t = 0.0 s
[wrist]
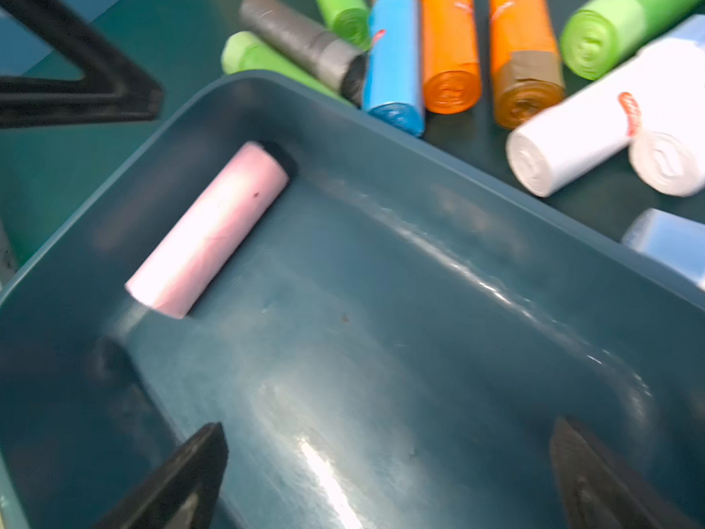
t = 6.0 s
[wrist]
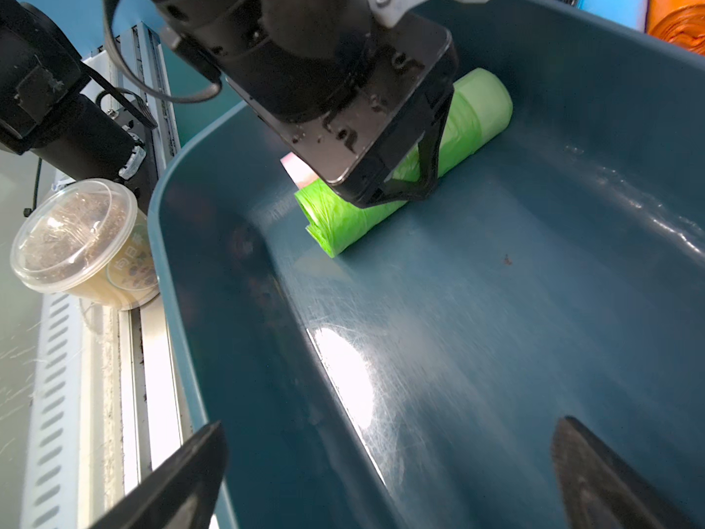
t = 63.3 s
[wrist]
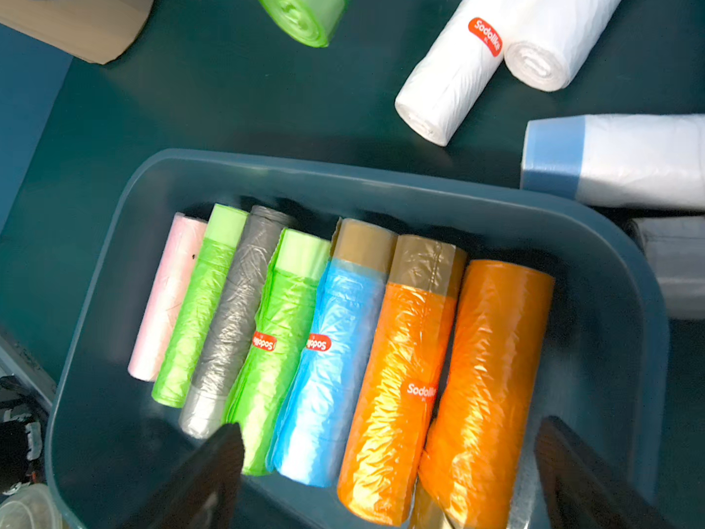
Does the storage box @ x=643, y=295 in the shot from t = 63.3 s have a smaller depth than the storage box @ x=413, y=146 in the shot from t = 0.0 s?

Yes

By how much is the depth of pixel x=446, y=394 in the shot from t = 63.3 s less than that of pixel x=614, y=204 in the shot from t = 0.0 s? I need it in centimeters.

2.9 cm

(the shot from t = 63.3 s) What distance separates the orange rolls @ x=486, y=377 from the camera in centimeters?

Approximately 16.8 cm

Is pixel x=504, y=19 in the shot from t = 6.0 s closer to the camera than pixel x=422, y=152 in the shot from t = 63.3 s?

Yes

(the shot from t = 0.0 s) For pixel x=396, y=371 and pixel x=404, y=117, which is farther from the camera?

Pixel x=404, y=117

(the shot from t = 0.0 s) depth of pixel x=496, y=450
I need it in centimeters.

Approximately 18.1 cm

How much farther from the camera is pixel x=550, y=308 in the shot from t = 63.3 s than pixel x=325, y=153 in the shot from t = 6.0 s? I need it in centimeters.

6.5 cm

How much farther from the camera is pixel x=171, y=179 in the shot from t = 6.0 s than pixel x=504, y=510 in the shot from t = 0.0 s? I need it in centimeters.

3.7 cm

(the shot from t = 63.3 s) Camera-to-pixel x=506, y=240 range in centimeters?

Approximately 18.7 cm

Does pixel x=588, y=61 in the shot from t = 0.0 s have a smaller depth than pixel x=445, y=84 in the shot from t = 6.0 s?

No

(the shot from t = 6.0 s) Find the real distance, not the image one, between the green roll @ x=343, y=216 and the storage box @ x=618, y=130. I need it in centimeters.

Approximately 16.2 cm

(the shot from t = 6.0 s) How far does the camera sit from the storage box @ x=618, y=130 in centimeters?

Approximately 17.3 cm

